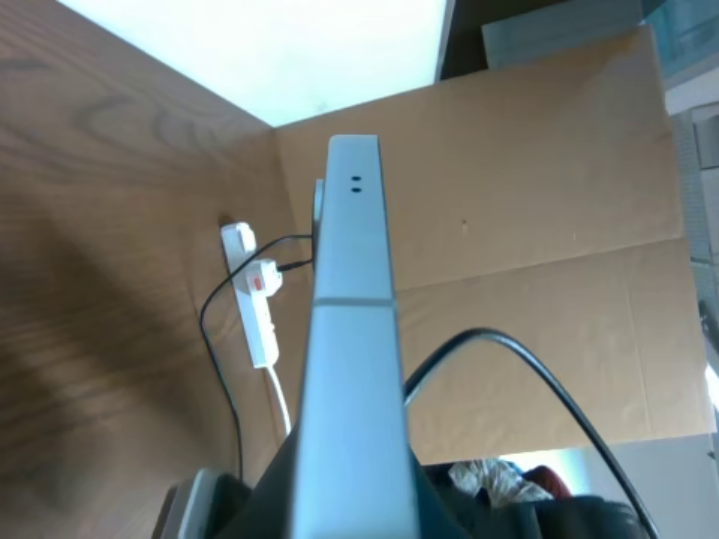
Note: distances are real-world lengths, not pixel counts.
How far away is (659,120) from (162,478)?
1.032 m

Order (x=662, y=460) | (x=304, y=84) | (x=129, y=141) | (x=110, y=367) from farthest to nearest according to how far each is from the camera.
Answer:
(x=662, y=460) → (x=304, y=84) → (x=129, y=141) → (x=110, y=367)

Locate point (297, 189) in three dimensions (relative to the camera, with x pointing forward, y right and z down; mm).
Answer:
(1086, -140, -179)

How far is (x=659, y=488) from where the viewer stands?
3441 mm

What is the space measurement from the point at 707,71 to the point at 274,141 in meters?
1.963

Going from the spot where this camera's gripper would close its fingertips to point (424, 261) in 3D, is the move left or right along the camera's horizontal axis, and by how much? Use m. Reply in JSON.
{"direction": "right", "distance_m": 0.145}

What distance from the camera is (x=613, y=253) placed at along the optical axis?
1004 mm

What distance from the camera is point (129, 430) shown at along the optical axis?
395 mm

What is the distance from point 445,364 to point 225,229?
0.624 meters

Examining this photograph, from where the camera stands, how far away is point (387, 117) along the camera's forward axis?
103.4 cm

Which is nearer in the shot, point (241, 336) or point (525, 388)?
point (241, 336)

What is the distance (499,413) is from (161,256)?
85.3cm

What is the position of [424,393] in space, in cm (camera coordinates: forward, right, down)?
(110.4, 14.5, 27.8)

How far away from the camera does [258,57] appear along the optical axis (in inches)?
26.12

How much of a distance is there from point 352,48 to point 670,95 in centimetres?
226.7

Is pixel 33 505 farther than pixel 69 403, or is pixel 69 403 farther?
pixel 69 403

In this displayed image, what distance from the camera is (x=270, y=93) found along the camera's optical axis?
0.834 meters

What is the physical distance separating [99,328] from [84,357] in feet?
0.095

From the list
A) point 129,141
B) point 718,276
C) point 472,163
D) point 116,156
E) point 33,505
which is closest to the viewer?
point 33,505

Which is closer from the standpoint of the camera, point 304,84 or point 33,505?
point 33,505

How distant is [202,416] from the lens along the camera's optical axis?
518 mm

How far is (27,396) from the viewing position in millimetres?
301

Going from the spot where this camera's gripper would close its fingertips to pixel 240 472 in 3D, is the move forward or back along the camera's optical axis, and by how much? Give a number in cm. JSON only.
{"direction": "back", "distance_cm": 1.9}

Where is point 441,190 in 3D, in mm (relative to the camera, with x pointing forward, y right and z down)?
(1040, 171, -167)

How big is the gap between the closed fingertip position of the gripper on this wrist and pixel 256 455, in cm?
59.6

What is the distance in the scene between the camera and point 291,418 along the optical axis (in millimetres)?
799

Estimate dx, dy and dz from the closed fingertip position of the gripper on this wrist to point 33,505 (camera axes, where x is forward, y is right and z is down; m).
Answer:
(0.194, -0.196, 0.112)
